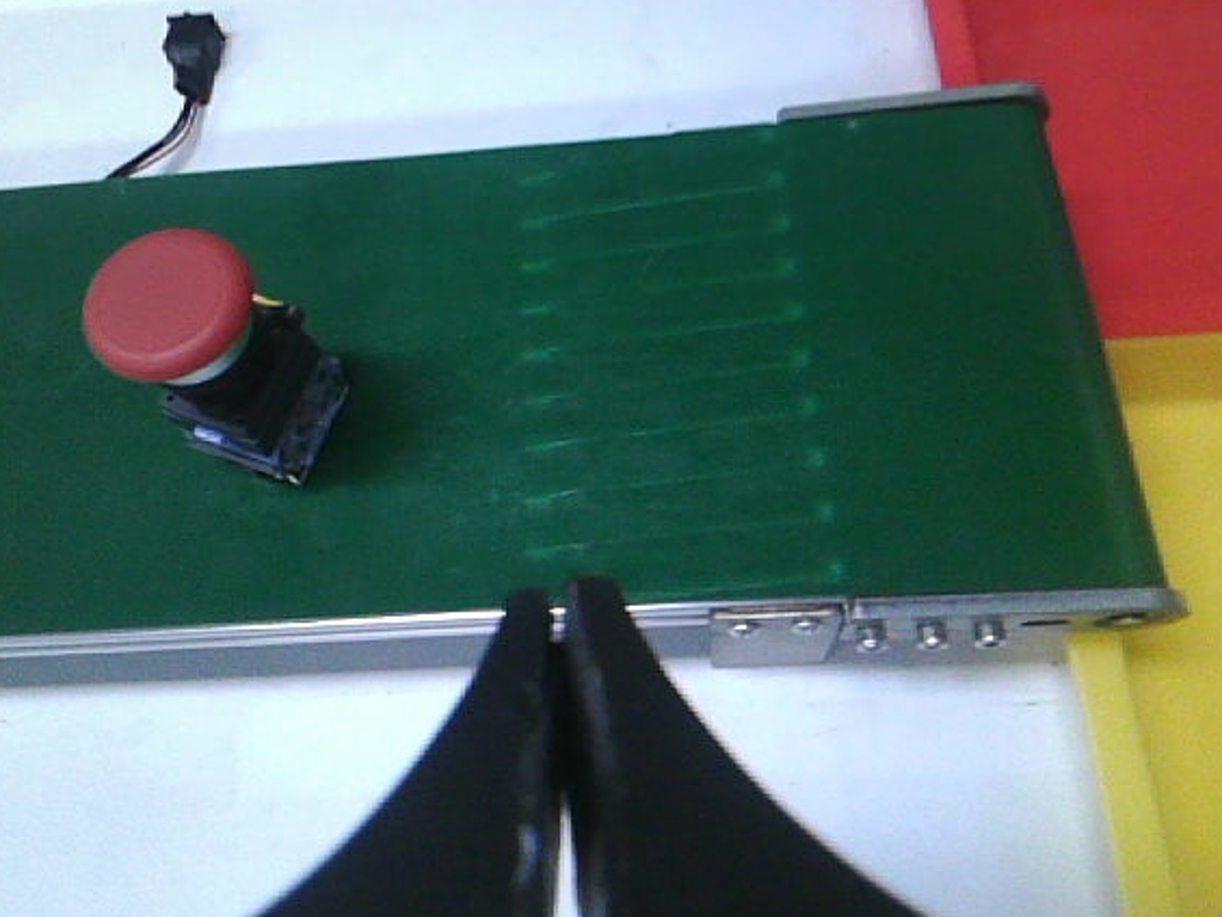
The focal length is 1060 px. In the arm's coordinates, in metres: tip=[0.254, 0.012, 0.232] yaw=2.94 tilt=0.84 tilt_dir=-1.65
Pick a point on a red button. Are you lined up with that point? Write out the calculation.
Red button: at (167, 301)
Going straight down, the gripper lands at: (670, 807)
Gap right in the picture ~ -0.096 m
Gap up in the picture ~ 0.097 m
Picture right, in the arm's axes = (cos(yaw), sin(yaw)) = (cos(2.94), sin(2.94)) = (-0.980, 0.200)
Picture up, in the arm's axes = (-sin(yaw), cos(yaw)) = (-0.200, -0.980)
Move = gap right * picture right + gap up * picture up = -0.096 * (-0.980, 0.200) + 0.097 * (-0.200, -0.980) = (0.075, -0.114) m
Target = tip + move = (0.254, 0.012) + (0.075, -0.114) = (0.329, -0.102) m
Distance to move = sqrt(0.075**2 + (-0.114)**2) = 0.136 m
Lined up (within 0.02 m)? 0.136 >= 0.02, so no
